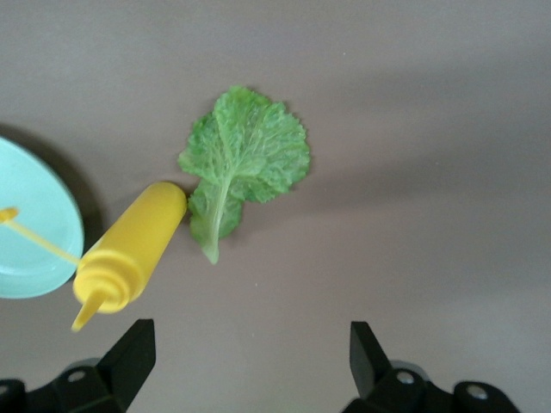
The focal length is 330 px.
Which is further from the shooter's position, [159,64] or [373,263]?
[373,263]

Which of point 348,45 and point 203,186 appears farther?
point 203,186

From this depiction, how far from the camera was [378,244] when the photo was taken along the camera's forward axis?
382 millimetres

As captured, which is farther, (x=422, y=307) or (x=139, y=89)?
(x=422, y=307)

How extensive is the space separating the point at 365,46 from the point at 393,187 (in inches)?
5.57

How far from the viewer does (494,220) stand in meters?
0.37

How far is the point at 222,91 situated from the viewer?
312mm

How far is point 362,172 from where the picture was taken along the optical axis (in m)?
0.34

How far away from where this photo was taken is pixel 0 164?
0.34 m

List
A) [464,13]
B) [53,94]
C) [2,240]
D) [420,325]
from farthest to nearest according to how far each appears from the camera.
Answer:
[420,325] > [2,240] > [53,94] > [464,13]

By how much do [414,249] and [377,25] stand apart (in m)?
0.24

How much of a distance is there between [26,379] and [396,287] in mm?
538

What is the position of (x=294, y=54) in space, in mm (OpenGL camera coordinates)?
(15, 138, -297)

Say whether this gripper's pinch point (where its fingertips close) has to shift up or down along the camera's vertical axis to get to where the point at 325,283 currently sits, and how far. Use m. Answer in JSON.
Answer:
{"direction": "down", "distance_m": 0.032}

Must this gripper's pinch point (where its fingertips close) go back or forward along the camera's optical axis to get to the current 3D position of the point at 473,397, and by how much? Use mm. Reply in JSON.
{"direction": "back", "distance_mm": 71}

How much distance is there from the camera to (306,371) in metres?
0.47

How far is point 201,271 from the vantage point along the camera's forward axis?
398 millimetres

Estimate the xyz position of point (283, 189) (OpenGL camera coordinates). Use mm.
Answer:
(6, 18, -334)

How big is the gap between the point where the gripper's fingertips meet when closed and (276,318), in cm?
27.8

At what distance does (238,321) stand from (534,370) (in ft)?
1.40

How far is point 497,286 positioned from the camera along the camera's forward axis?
408mm

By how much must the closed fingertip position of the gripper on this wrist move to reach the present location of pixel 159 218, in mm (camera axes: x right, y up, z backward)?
(-92, 50, -126)

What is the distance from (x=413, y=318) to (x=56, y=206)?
445 millimetres

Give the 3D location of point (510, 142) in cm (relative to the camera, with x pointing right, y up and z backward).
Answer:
(23.3, 6.6, -33.1)

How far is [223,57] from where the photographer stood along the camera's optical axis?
299 mm

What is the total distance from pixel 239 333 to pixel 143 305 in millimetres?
129

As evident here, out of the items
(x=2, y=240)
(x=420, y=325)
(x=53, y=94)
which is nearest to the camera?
(x=53, y=94)
